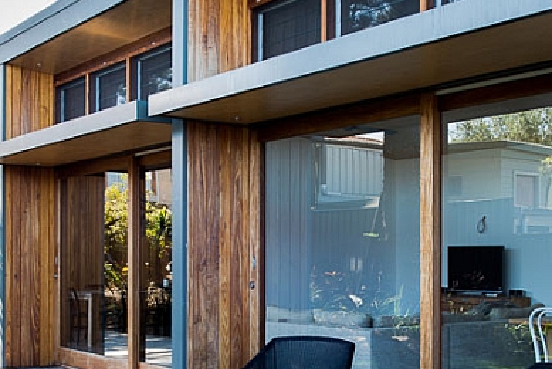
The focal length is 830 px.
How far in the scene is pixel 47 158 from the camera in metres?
8.15

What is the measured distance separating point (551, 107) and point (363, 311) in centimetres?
178

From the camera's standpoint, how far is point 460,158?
469 cm

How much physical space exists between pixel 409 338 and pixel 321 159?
1440 millimetres

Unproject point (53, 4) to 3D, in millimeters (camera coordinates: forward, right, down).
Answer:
(7410, -1907, -1521)

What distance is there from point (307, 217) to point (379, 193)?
2.54 feet

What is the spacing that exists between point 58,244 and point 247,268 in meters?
3.36

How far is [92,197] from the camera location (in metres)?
8.22

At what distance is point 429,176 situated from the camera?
4.75 meters

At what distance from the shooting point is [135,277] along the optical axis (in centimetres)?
739

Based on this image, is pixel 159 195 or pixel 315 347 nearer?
pixel 315 347

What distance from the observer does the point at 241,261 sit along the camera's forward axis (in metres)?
6.10

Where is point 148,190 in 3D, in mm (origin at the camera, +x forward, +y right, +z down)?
(7379, -1118, 66)

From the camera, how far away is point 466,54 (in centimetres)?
400

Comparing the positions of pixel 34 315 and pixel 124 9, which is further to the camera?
pixel 34 315

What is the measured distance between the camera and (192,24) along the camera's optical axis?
5.93 metres

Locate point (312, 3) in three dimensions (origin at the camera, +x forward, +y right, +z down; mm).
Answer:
(5696, 250, -1194)

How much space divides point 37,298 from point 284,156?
13.2 ft

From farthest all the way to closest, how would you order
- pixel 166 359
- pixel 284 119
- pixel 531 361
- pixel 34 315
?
pixel 34 315 > pixel 166 359 > pixel 284 119 > pixel 531 361

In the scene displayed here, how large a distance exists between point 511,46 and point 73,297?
5.93 m

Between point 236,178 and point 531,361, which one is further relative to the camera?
point 236,178

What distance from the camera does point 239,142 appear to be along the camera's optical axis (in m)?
6.22

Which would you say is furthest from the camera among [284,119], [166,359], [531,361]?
[166,359]
